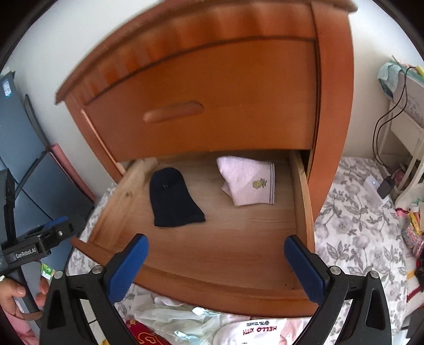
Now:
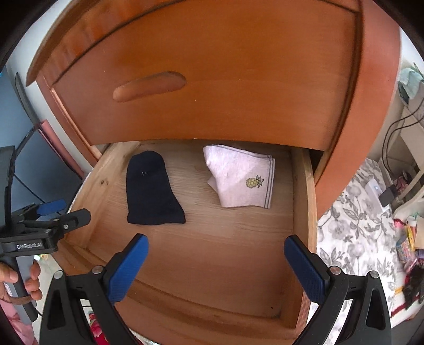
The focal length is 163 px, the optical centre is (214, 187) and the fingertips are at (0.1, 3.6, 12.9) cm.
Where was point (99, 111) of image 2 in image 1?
[129, 131]
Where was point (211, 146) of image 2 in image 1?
[222, 157]
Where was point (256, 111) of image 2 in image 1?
[254, 125]
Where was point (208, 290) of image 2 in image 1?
[228, 274]
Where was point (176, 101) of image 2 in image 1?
[196, 122]
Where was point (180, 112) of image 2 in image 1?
[199, 130]
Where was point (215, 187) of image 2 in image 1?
[228, 190]
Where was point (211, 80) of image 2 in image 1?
[221, 106]
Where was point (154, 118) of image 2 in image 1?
[179, 136]
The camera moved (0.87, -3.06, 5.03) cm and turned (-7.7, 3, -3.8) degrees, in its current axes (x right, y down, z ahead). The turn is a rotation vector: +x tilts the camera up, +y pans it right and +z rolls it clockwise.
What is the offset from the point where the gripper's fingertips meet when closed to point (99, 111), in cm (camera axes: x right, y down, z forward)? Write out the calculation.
Same point in image 1: (129, 131)
Lens distortion: too large to triangulate
Estimated depth ~ 16.4 cm
Right of the camera ~ -15.7 cm
Down from the camera ~ -10.3 cm
Offset = (right, down, depth) - fingertips = (-15.7, -10.3, 16.4) - (0.1, 3.6, 12.9) = (-15.8, -13.9, 3.5) cm
Between the fingers? no
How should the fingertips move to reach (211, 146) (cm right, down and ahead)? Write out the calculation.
Same point in image 1: (222, 157)
Lens distortion: too large to triangulate
Estimated depth ~ 21.5 cm
Right of the camera = (x - centre x) * depth / focal length = (211 - 214) * 21.5 / 163 = -0.4 cm
Down from the camera = (y - centre y) * depth / focal length = (146 - 187) * 21.5 / 163 = -5.4 cm
Offset = (right, down, depth) - fingertips = (-0.4, -5.4, 21.5) - (0.1, 3.6, 12.9) = (-0.5, -9.0, 8.6) cm
Between the fingers? no
